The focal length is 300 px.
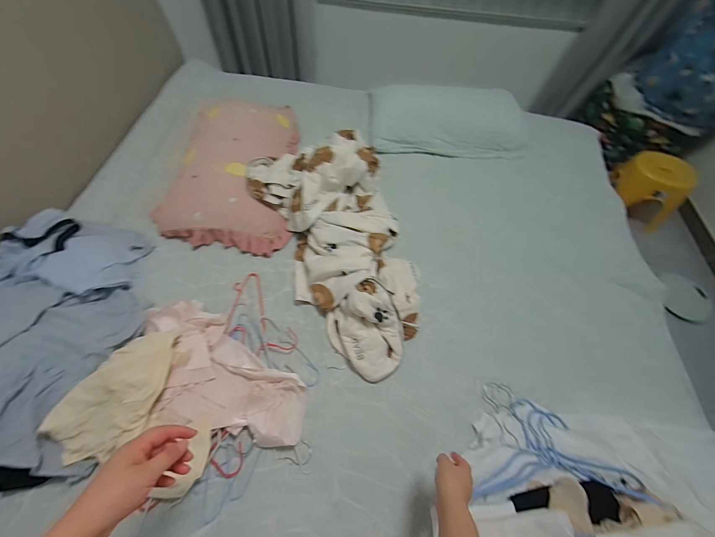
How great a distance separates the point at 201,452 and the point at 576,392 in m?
0.916

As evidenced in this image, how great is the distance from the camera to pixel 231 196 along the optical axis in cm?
95.7

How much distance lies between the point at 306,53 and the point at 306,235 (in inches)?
66.98

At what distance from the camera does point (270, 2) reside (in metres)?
1.763

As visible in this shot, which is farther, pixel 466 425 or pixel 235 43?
pixel 235 43

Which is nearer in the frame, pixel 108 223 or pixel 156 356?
pixel 156 356

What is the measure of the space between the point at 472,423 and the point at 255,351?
0.581 metres

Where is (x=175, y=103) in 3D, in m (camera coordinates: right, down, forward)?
(-0.735, -0.665, 1.224)

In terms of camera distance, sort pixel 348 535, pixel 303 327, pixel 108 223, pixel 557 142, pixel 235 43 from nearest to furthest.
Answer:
pixel 348 535
pixel 303 327
pixel 108 223
pixel 557 142
pixel 235 43

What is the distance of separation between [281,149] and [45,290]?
0.795 metres

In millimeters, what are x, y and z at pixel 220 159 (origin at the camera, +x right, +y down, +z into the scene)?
(-444, -353, 983)

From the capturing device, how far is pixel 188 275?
91.8cm

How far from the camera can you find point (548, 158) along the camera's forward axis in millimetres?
1283

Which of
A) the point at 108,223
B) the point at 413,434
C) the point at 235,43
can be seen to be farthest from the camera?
the point at 235,43

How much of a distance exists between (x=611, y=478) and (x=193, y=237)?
4.123 feet

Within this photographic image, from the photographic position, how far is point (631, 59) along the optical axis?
1.858m

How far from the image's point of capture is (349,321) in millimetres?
799

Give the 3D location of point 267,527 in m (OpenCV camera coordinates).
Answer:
(-0.186, 0.536, 0.627)

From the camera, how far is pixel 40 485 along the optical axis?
638 mm

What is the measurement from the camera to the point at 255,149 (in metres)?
1.023

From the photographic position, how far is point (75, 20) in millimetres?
1040

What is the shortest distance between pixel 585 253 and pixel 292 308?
106.3 centimetres
